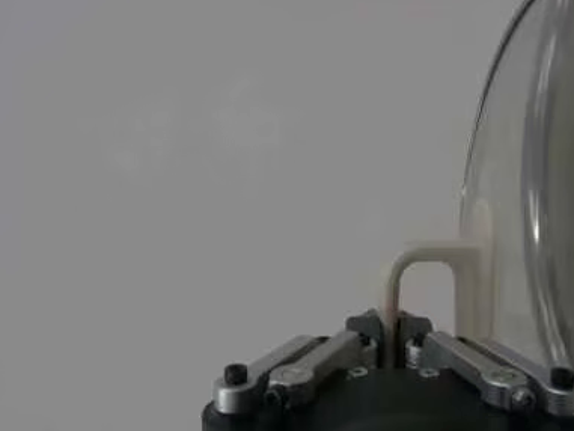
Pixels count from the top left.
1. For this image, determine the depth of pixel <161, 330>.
50.8 cm
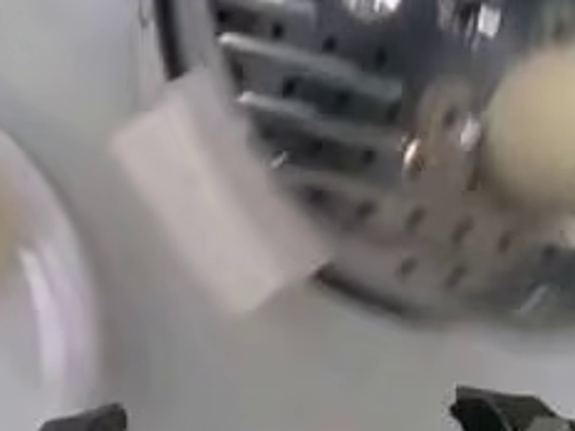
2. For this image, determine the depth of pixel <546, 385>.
57.4 cm
